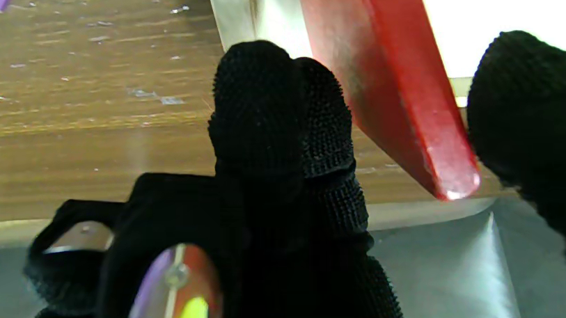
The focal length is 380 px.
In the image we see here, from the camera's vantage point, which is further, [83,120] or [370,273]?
[83,120]

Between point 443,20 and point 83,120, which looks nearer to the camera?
point 443,20

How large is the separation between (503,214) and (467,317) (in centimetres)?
12.1

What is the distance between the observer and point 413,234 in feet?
1.475

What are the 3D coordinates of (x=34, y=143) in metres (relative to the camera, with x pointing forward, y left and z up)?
(0.209, 0.149, 0.009)

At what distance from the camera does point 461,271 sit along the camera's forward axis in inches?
16.68

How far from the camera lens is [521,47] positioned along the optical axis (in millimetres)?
73

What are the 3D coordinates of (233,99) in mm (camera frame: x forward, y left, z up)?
(75, 10, 12)

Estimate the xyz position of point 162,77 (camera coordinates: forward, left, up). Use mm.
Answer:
(152, 50, 34)

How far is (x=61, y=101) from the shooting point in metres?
0.164

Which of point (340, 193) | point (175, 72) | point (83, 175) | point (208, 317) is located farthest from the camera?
point (83, 175)

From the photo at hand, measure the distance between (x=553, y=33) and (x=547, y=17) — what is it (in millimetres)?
12

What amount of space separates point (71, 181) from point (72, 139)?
0.317 feet

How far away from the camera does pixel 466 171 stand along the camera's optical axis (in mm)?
86

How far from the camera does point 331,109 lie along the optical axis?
0.319 feet

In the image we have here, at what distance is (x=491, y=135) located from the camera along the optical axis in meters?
0.073

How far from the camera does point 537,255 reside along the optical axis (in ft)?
1.440

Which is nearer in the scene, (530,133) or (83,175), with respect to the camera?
(530,133)

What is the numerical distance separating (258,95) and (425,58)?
3.2cm

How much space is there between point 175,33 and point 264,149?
72 mm

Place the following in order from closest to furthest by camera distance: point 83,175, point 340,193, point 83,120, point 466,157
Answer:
point 466,157, point 340,193, point 83,120, point 83,175

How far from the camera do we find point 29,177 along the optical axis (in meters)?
0.271

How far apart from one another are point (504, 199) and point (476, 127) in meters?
0.423
